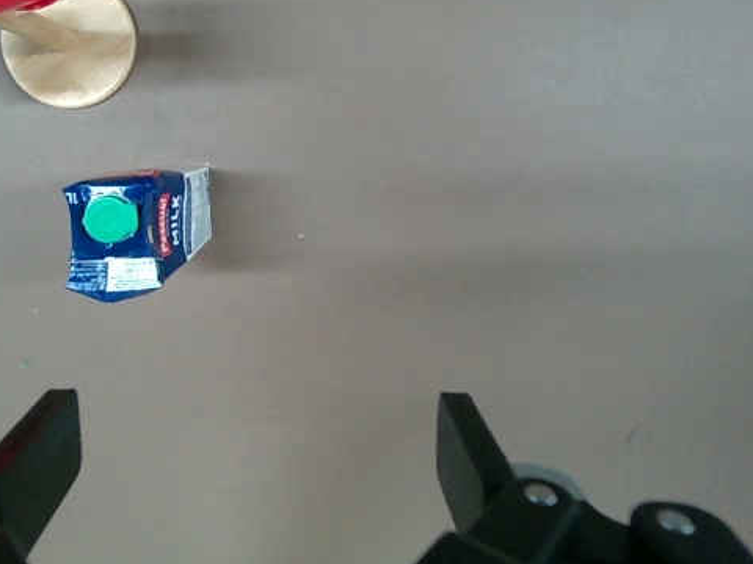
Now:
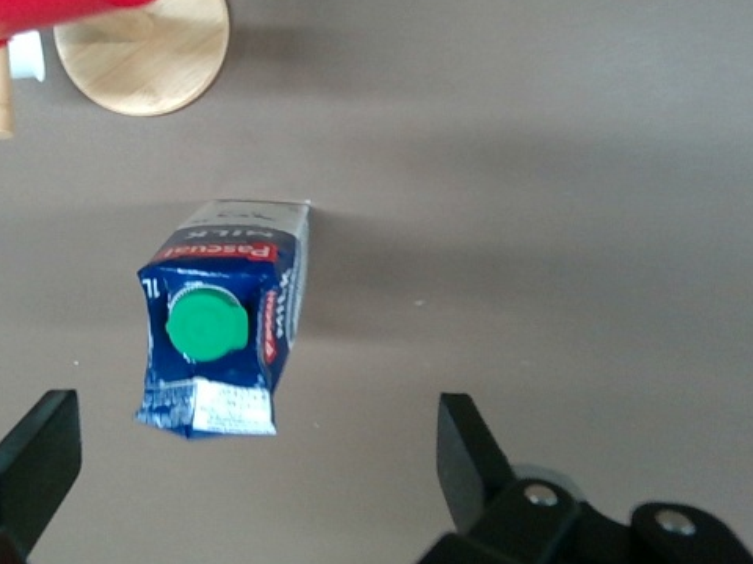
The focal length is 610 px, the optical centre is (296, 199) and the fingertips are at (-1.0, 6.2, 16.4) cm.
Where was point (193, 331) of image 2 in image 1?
[100, 222]
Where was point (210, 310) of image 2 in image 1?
[111, 208]
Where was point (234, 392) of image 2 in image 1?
[132, 262]
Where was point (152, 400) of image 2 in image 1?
[76, 272]
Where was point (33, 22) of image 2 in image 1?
out of view
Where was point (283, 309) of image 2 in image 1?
[177, 226]
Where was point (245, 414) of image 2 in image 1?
[139, 275]
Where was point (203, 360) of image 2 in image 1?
[108, 241]
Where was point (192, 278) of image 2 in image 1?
[100, 191]
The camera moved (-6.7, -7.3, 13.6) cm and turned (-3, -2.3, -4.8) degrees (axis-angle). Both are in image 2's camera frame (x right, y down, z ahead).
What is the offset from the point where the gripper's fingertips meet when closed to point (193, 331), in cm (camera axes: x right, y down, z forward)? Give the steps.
Same point in image 1: (100, 222)
Lens distortion: small
Corrected for the turn = (100, 222) rotated by (3, 2.3, 4.8) degrees = (127, 175)
Disparity in y = 175 - 331 = -156 px
Pixels from centre = 175 - 199 = -24 px
Depth = (focal length · move down - pixels from centre · move ahead) / disparity = (610 · (-7.3) - (-24) · 13.6) / (-156) = (-4453 - (-326.4)) / (-156) = -4126.6 / (-156) = 26.5 cm
Right of the camera = (x - centre x) · depth / focal length = (193 - 296) · 26.5 / 610 = -4.5 cm
Down from the camera = (y - centre y) · depth / focal length = (331 - 199) · 26.5 / 610 = 5.7 cm
Offset = (right, down, depth) - fingertips = (-4.5, 5.7, 26.5) - (-1.0, 6.2, 16.4) = (-3.5, -0.5, 10.1) cm
Would closing now pinch that exact spot? no
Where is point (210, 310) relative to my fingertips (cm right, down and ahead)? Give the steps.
Same point in image 1: (111, 208)
Lens distortion: small
Corrected for the turn = (111, 208) rotated by (3, 2.3, 4.8) degrees = (138, 162)
Disparity in y = 162 - 310 = -148 px
Pixels from centre = 162 - 199 = -37 px
Depth = (focal length · move down - pixels from centre · move ahead) / disparity = (610 · (-7.3) - (-37) · 13.6) / (-148) = (-4453 - (-503.2)) / (-148) = -3949.8 / (-148) = 26.7 cm
Right of the camera = (x - centre x) · depth / focal length = (210 - 296) · 26.7 / 610 = -3.8 cm
Down from the camera = (y - centre y) · depth / focal length = (310 - 199) · 26.7 / 610 = 4.9 cm
Offset = (right, down, depth) - fingertips = (-3.8, 4.9, 26.7) - (-1.0, 6.2, 16.4) = (-2.8, -1.3, 10.3) cm
Would closing now pinch that exact spot? no
